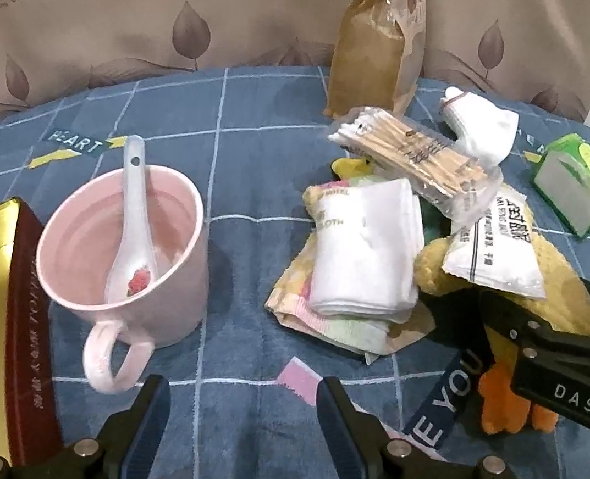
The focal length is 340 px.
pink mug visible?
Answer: Yes.
